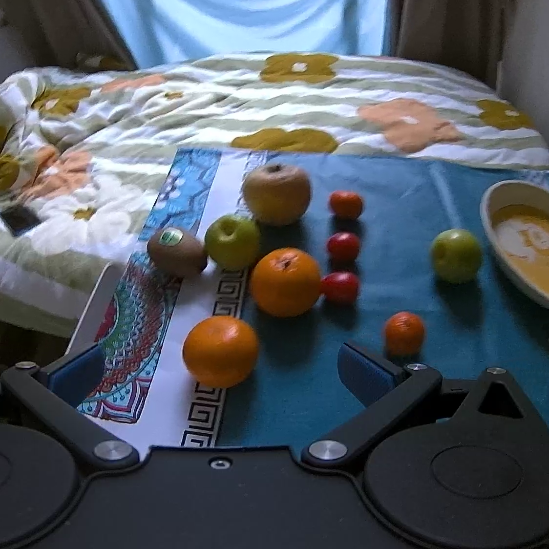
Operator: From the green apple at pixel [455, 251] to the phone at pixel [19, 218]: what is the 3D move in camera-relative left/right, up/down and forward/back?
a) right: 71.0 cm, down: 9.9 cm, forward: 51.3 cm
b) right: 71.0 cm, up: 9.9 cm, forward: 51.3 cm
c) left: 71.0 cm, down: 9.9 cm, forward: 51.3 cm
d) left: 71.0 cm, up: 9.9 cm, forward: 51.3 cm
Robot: d
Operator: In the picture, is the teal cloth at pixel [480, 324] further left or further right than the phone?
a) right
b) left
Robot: a
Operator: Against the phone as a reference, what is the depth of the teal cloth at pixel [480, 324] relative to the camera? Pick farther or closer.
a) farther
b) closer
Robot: b
